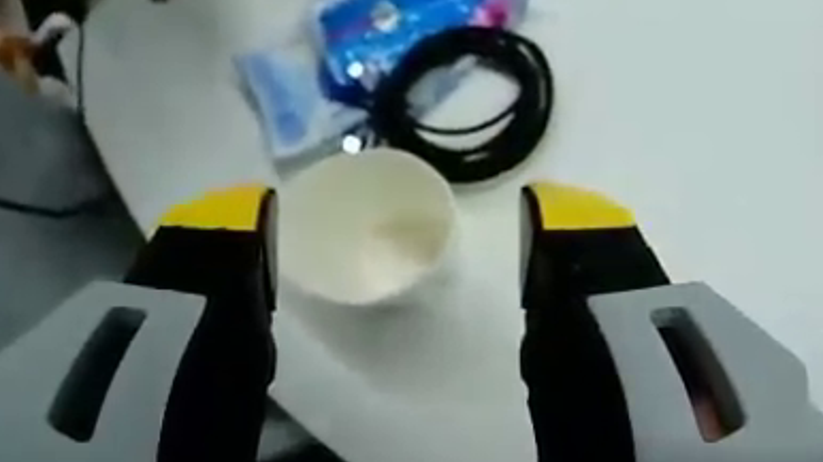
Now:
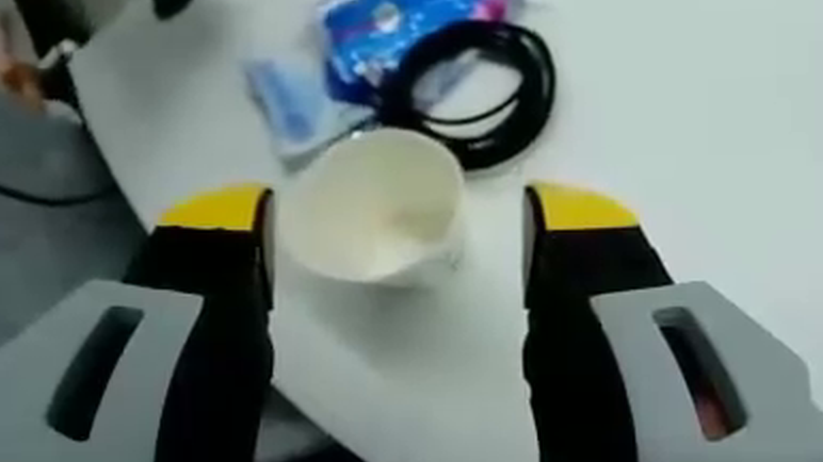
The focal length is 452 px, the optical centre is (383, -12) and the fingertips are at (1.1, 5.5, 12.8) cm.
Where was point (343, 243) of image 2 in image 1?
[334, 263]
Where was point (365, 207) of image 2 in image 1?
[355, 229]
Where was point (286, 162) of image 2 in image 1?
[278, 164]
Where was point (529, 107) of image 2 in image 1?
[526, 121]
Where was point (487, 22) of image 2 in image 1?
[486, 28]
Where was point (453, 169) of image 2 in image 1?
[444, 191]
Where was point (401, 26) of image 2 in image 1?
[400, 27]
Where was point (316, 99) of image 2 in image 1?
[310, 98]
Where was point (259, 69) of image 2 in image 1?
[252, 63]
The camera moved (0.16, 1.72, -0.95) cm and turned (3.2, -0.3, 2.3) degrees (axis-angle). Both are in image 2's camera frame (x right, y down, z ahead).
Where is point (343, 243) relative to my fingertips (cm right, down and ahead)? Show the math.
Same point in image 1: (334, 263)
Lens distortion: too large to triangulate
Depth ~ 19.9 cm
Right of the camera ~ -2.0 cm
Down from the camera ~ 12.8 cm
Offset = (right, down, depth) - fingertips = (-2.0, 12.8, 19.9) - (1.1, 5.5, 12.8) = (-3.1, 7.3, 7.1) cm
Between the fingers? no
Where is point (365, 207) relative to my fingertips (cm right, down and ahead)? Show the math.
Same point in image 1: (355, 229)
Lens distortion: too large to triangulate
Depth ~ 21.6 cm
Right of the camera ~ -0.9 cm
Down from the camera ~ 11.5 cm
Offset = (right, down, depth) - fingertips = (-0.9, 11.5, 21.6) - (1.1, 5.5, 12.8) = (-2.0, 6.0, 8.8) cm
Between the fingers? no
